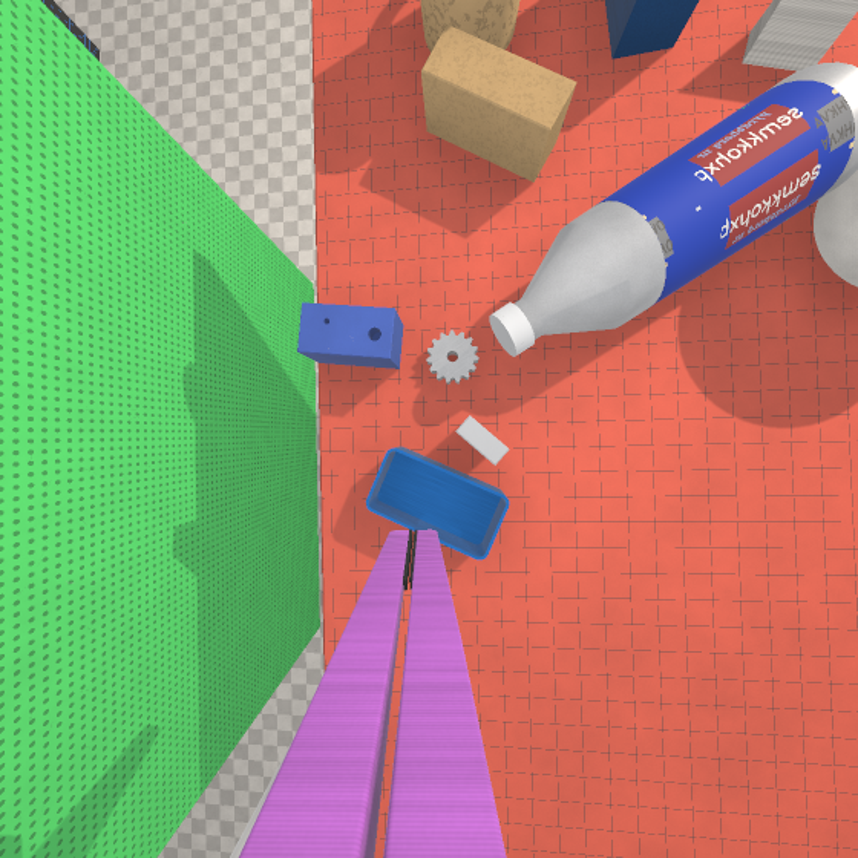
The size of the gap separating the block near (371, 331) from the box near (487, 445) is 6 cm.
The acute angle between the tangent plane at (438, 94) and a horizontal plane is 90°.
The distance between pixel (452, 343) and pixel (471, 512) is 12 cm.
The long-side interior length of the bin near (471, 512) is 8 cm.
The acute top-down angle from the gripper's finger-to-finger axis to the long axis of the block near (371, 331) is 7°.
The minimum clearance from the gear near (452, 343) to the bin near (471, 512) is 6 cm.
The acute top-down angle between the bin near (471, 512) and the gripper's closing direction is 25°.
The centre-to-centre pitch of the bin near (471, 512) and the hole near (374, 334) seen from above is 12 cm.
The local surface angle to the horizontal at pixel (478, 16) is 87°.
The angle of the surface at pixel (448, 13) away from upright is 3°.
